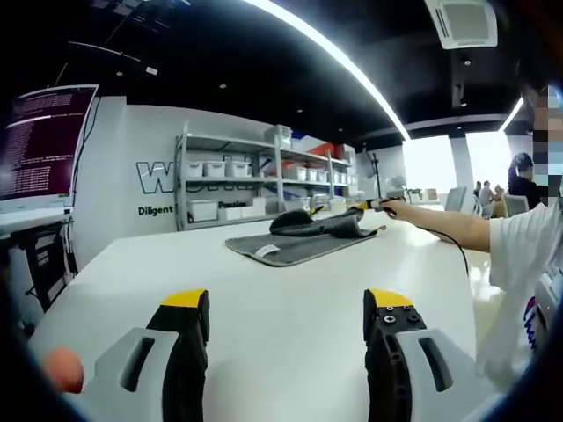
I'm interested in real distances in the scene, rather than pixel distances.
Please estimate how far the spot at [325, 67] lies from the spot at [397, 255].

About 2.95m

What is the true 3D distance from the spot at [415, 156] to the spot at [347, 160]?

About 2.37m

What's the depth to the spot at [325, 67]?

About 2.17m

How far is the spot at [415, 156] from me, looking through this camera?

About 4.70m

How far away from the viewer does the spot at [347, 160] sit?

About 5.27m

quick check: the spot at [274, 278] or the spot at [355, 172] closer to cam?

The spot at [274, 278]

